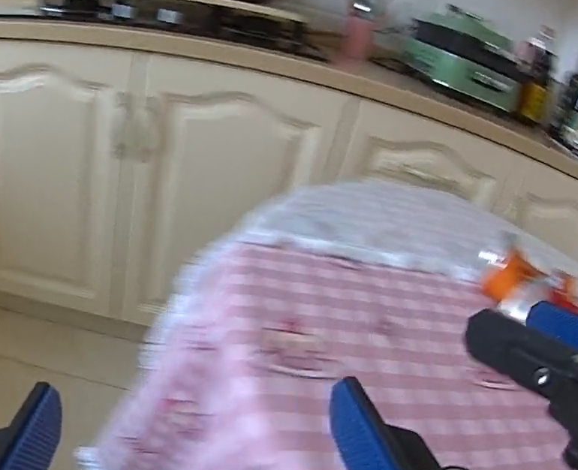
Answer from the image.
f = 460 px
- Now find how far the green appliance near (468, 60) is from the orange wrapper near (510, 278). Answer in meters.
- 0.754 meters
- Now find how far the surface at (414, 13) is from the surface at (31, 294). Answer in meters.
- 1.389 meters
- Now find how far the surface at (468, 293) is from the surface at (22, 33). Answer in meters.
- 0.891 meters
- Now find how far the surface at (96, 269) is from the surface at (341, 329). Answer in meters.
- 0.877 meters
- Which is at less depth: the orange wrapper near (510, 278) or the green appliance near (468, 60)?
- the orange wrapper
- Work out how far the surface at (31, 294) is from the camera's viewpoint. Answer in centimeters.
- 107.2 centimeters
